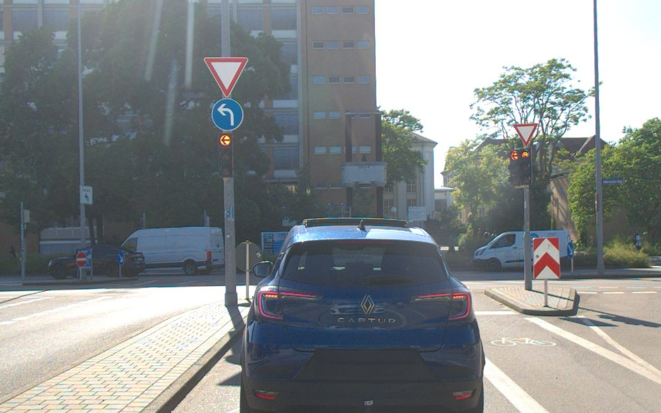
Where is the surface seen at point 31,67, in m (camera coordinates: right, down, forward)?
(-20.20, -8.98, 51.07)

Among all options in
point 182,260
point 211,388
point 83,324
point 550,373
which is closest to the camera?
point 211,388

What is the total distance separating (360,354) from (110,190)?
46624 millimetres

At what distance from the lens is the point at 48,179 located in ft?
175

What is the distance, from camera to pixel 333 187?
80.1 meters

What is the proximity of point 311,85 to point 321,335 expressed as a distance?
7662cm

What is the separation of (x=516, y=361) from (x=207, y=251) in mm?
32748

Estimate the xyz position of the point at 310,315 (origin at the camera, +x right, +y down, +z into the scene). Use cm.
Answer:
(-14, 70, 499)

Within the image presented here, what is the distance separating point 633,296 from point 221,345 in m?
10.7

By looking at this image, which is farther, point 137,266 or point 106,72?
point 106,72

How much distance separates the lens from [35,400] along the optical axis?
621cm

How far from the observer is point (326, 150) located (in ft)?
263

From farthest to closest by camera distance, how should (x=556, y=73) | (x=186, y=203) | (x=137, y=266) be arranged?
(x=556, y=73)
(x=186, y=203)
(x=137, y=266)

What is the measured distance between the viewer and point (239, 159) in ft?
179

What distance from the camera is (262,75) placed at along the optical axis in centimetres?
5569

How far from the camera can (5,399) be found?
20.7 ft

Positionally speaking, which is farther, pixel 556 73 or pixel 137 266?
pixel 556 73

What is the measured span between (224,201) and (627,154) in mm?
32234

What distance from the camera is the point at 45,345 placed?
10.4m

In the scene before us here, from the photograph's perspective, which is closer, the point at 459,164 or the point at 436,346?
the point at 436,346

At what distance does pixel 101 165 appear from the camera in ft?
161

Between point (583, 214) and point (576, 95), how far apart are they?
22.7 metres

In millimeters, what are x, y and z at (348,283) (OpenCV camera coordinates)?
(118, 498, 4977)
